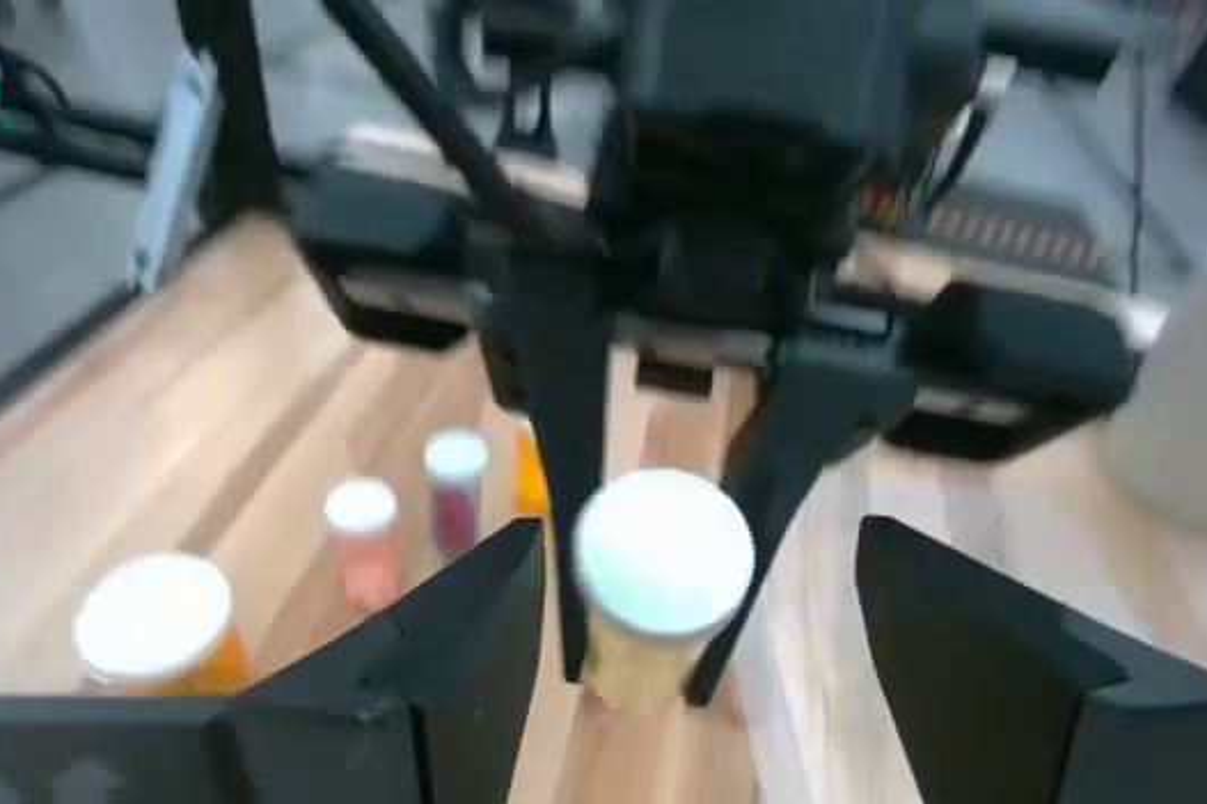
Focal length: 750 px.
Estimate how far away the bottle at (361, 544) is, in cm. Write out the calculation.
Real size ≈ 2.4 cm
Edges: (336, 551), (396, 536)
Apparent size = √((396 - 336)² + (551 - 536)²) = 62 px
Depth = focal length × real size / apparent size = 750 × 2.4 / 62 = 29.0 cm
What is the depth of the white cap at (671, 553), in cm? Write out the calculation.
Real size ≈ 2.6 cm
Edges: (576, 553), (752, 553)
Apparent size = 752 - 576 = 176 px
Depth = focal length × real size / apparent size = 750 × 2.6 / 176 = 11.1 cm
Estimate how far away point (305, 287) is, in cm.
48.9
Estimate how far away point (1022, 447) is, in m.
0.194
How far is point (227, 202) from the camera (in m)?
0.532
